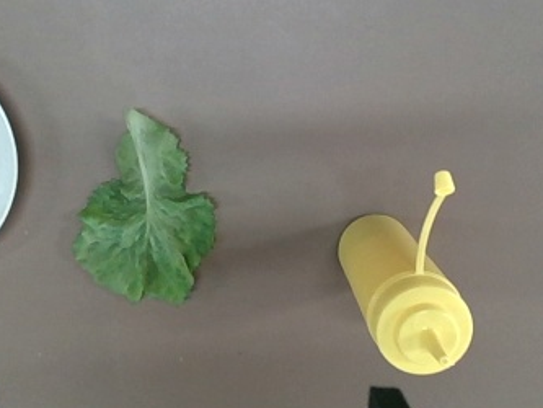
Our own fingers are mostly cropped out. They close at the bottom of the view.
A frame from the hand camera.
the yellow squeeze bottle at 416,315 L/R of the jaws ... Right.
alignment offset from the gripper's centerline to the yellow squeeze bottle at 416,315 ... Right: 127 millimeters and down: 54 millimeters.
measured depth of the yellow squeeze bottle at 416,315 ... 387 millimeters.
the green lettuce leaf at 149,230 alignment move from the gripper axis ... Left: 55 millimeters and down: 34 millimeters.
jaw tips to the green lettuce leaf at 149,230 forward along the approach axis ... 376 millimeters.
